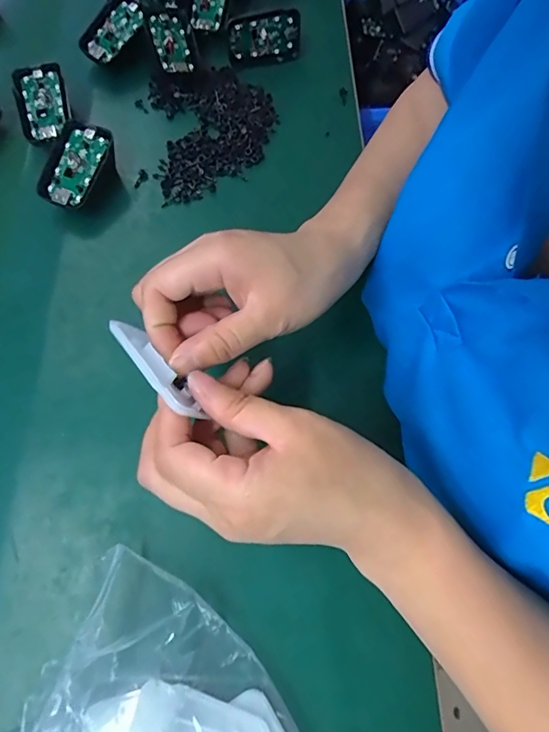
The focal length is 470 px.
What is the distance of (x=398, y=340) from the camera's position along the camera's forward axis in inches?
10.23

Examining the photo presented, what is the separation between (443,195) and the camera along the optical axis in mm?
230

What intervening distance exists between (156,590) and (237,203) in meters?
0.292

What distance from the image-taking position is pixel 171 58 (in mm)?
398

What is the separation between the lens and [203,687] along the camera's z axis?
0.252m

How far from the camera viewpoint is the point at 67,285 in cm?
35.1

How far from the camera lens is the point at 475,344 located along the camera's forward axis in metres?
0.206

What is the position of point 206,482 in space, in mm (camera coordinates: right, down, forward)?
(-29, 47, 195)

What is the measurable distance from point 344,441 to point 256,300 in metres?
0.079

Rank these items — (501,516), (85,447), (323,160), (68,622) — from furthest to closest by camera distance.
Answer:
(323,160), (85,447), (68,622), (501,516)

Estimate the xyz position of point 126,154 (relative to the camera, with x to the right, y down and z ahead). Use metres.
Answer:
(-0.128, -0.183, 0.381)

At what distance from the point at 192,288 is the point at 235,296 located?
2.3 centimetres

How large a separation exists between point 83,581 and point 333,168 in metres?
0.361

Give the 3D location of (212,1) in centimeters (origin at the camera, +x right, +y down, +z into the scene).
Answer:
(-6.1, -35.7, 42.8)

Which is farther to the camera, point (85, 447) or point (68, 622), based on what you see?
point (85, 447)

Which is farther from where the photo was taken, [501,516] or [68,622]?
[68,622]

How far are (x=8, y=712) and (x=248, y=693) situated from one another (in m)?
0.126

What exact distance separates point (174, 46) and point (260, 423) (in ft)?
1.250

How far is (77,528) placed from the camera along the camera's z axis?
11.25 inches

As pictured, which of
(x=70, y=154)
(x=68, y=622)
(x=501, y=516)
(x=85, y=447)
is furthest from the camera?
(x=70, y=154)

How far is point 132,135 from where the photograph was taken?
0.391 m

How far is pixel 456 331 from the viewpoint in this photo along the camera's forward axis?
22.0 cm
